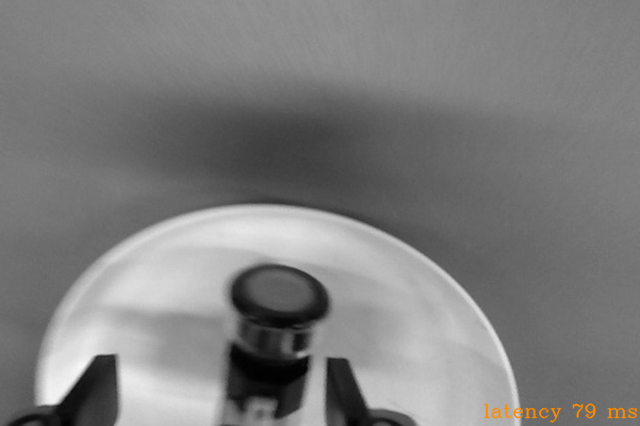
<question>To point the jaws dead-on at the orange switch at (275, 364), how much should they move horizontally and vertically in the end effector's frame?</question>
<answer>right by 0.017 metres and up by 0.011 metres</answer>
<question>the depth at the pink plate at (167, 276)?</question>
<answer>around 0.176 metres</answer>
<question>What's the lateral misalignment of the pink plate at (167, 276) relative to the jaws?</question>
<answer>left by 0.022 metres</answer>
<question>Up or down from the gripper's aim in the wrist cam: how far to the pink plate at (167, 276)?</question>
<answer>up by 0.032 metres</answer>
